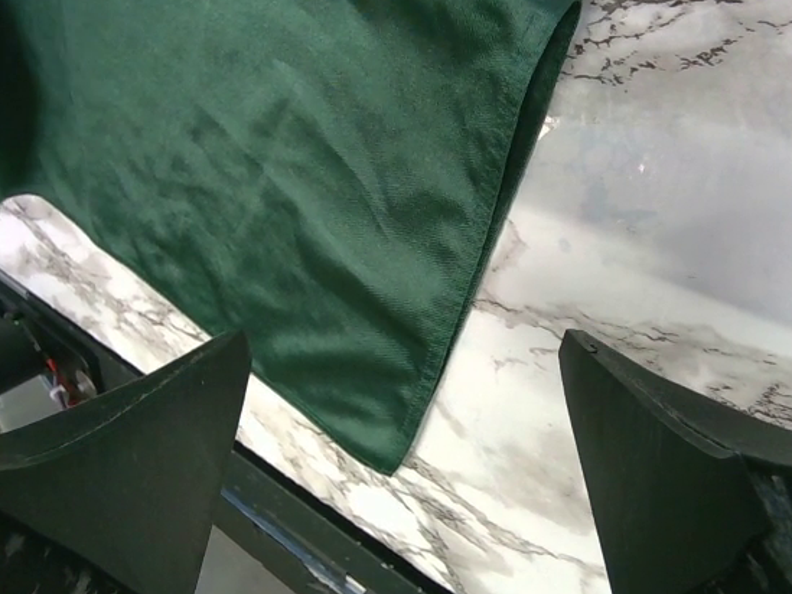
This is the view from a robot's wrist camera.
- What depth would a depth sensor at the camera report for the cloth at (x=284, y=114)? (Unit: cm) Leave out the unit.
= 22.5
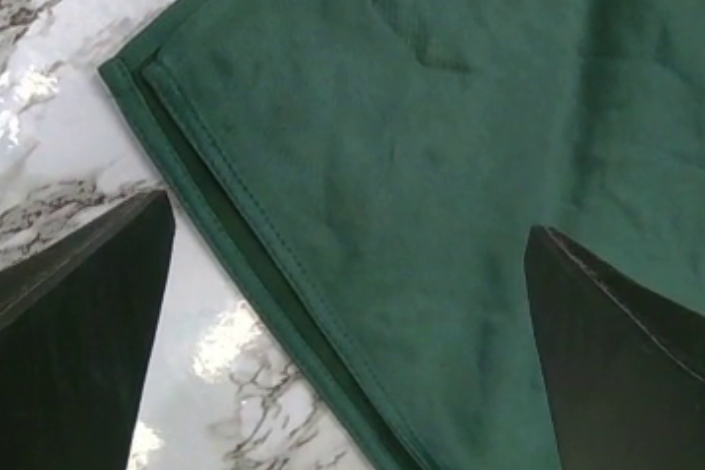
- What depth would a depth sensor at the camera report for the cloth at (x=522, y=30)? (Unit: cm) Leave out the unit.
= 29.2
